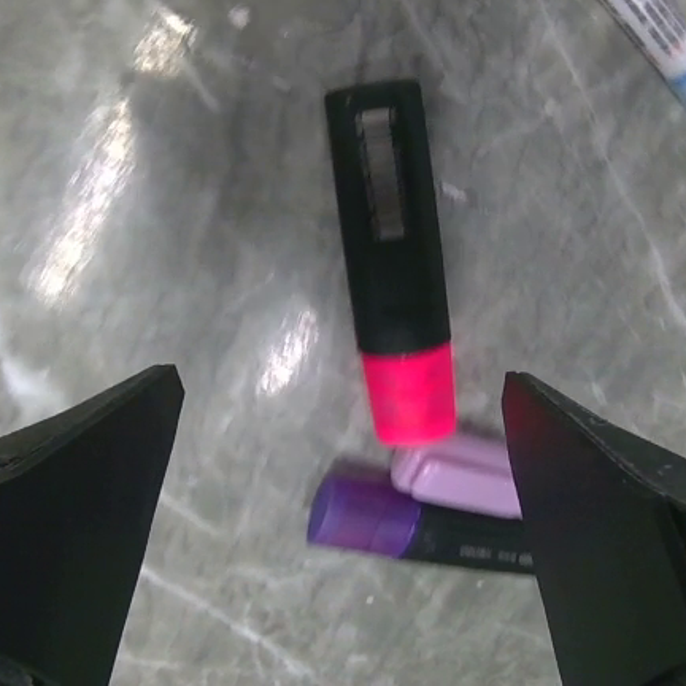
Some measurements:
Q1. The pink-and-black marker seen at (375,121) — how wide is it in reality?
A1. I'd estimate 26 millimeters.

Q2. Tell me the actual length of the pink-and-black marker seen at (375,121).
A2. It comes to about 104 millimeters.

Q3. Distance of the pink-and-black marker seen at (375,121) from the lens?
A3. 152 millimeters, roughly.

